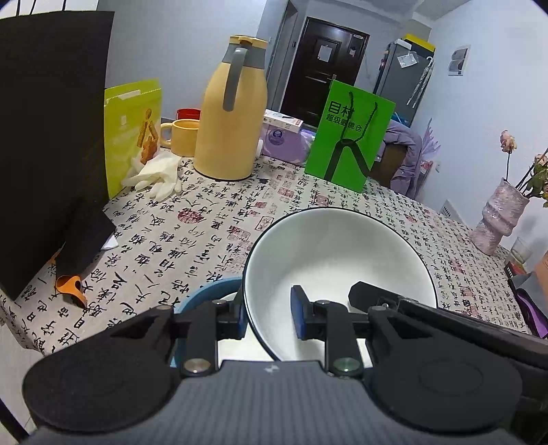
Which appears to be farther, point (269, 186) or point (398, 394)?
point (269, 186)

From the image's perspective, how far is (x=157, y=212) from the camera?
0.417m

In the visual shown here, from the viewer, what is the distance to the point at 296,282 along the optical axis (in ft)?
0.560

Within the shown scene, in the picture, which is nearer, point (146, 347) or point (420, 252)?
point (146, 347)

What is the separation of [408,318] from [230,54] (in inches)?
21.37

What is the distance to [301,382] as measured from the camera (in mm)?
55

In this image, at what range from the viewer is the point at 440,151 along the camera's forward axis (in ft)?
6.018

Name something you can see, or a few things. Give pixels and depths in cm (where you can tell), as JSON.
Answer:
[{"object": "black paper bag", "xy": [48, 137]}, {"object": "white bowl", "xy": [335, 253], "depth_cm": 17.9}, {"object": "vase", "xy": [496, 219]}, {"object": "green bag", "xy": [349, 137], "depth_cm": 63.5}, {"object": "blue-rimmed bowl", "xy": [206, 291], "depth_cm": 23.7}, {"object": "mug", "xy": [181, 137], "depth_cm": 59.6}]

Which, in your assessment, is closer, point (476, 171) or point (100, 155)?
point (100, 155)

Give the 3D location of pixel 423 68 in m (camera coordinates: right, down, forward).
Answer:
(1.848, -1.951, 2.284)

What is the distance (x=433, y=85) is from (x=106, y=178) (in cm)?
318.7

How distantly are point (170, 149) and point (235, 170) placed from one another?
0.732 feet

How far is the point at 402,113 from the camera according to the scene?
8.831 ft

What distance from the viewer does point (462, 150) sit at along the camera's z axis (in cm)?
147.0

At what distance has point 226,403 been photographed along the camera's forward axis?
0.047 meters

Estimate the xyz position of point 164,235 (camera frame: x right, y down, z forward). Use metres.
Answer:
(-0.171, 0.011, 0.382)

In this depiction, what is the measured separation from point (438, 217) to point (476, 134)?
47.26 inches

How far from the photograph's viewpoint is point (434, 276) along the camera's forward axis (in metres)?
0.472
